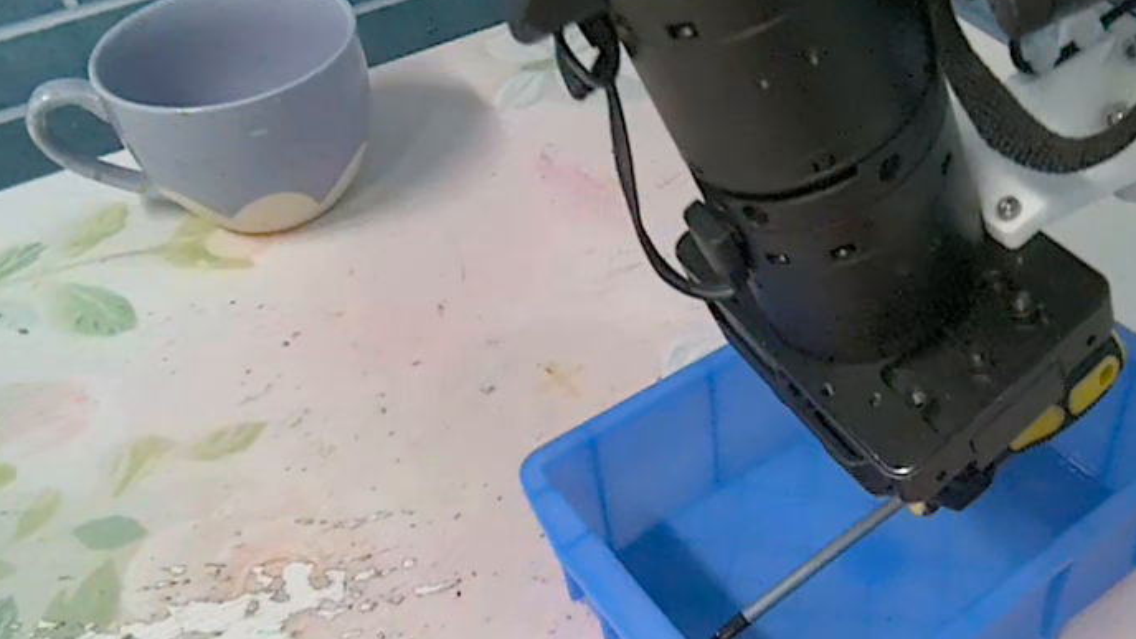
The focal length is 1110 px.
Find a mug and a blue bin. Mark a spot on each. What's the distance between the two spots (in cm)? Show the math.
Mug: at (268, 111), depth ≈ 48.8 cm
Blue bin: at (687, 496), depth ≈ 41.7 cm
Gap across the image ≈ 24.0 cm
Depth gap = 48.8 − 41.7 = 7.1 cm
Straight-line distance = √(gap across the image² + depth gap²) = √(24.0² + 7.1²) = 25.0 cm
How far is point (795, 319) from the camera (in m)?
0.250
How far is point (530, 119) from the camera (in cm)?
62.2
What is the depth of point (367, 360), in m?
0.488
